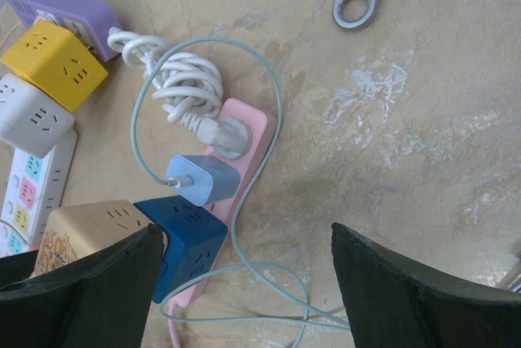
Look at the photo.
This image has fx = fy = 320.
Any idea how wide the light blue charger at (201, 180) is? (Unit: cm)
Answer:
5.7 cm.
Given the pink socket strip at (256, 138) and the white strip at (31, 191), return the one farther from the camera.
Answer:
The white strip.
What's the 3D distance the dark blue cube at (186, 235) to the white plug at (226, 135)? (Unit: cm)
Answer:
8.0 cm.
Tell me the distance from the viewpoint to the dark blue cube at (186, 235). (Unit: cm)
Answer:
23.0 cm.
